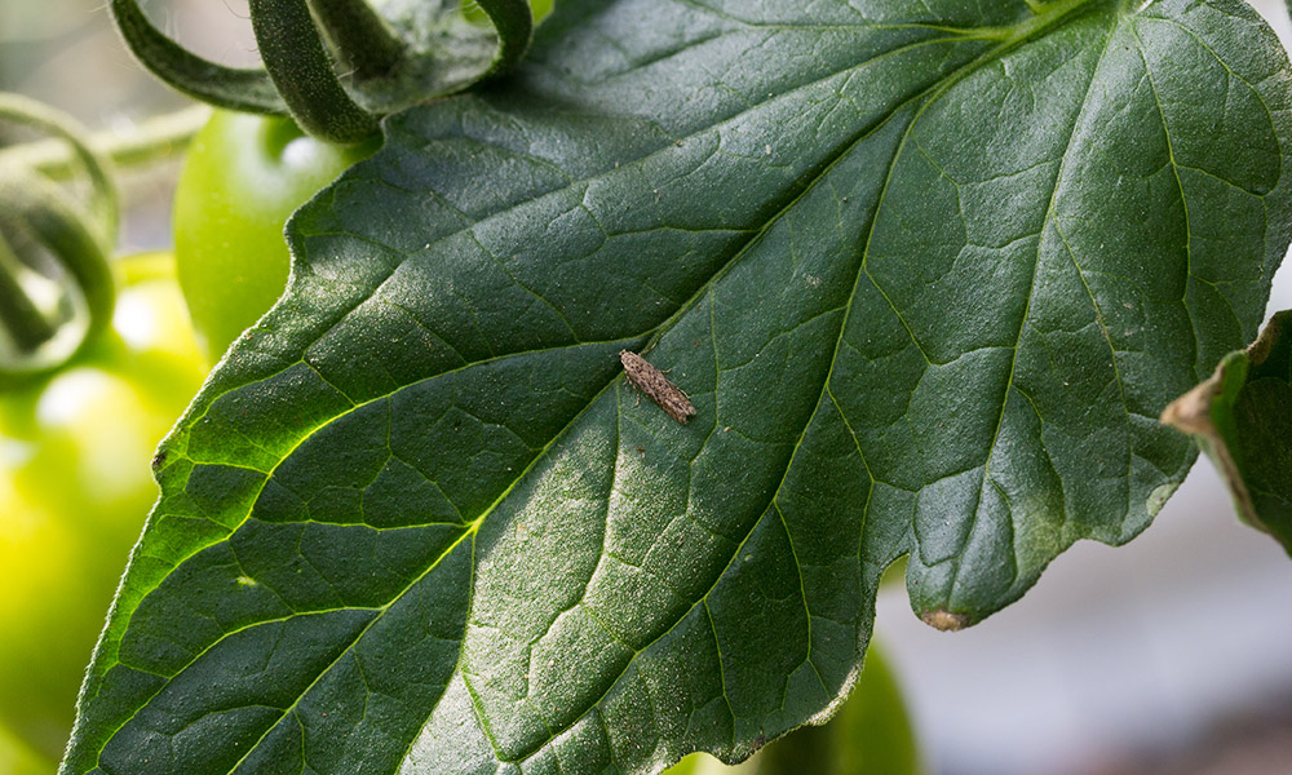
Operator: How far is the small brown insect from where the picture was taken?
A. 257 millimeters
B. 75 millimeters
C. 139 millimeters
Robot: C.
Operator: Depth reading at the green tomato fruit at (244, 216)?
A. 93 millimeters
B. 32 millimeters
C. 159 millimeters
D. 55 millimeters
Robot: C.
Operator: Guess how far the surface at (421, 576) is from the lens.
A. 137 millimeters
B. 92 millimeters
C. 307 millimeters
D. 205 millimeters
Robot: A.
Operator: What is the depth value of the surface at (359, 209)?
A. 90 millimeters
B. 143 millimeters
Robot: B.
Operator: Find the distance between the small brown insect at (656, 386) and the green tomato fruit at (244, 216).
A. 45 millimeters
B. 26 millimeters
C. 15 millimeters
Robot: A.
Operator: Given 220 millimeters, is the surface at (432, 589) nearer the camera than that?
A. Yes
B. No
Robot: A.
Operator: From this vantage point, how far off is the surface at (357, 590)?
A. 137 millimeters
B. 92 millimeters
Robot: A.
